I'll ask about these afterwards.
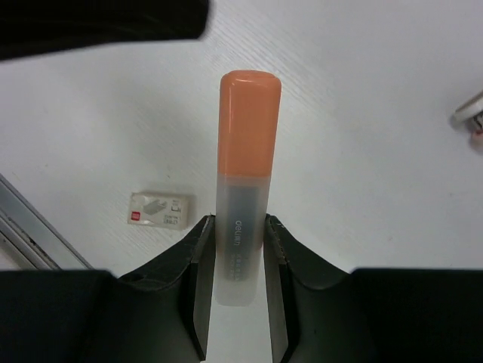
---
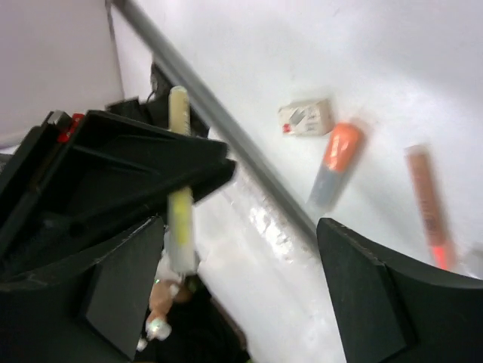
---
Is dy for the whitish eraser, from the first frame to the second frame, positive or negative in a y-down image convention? Negative.
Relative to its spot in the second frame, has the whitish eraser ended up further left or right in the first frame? Left.
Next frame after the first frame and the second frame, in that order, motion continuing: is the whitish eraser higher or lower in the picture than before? Higher.
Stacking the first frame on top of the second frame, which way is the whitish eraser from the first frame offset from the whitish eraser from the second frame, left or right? Left.
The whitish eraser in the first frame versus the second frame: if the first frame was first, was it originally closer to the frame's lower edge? Yes.
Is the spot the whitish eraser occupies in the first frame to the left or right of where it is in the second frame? Left.
